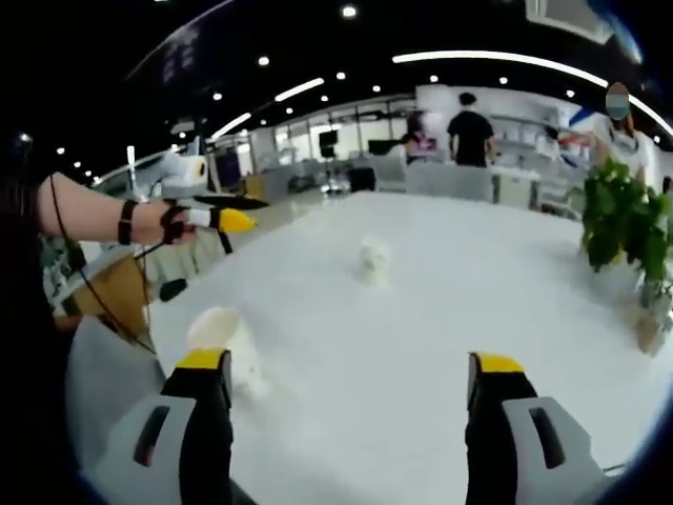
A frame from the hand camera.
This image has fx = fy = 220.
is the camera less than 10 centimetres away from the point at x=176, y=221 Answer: nope
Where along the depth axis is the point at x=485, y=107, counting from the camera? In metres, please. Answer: roughly 3.233 metres
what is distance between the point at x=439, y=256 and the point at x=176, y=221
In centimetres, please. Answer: roughly 54.9 centimetres
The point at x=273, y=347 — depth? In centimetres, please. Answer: roughly 32.0 centimetres
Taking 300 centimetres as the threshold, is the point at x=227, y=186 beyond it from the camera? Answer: yep
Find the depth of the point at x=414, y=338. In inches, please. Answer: roughly 12.2 inches
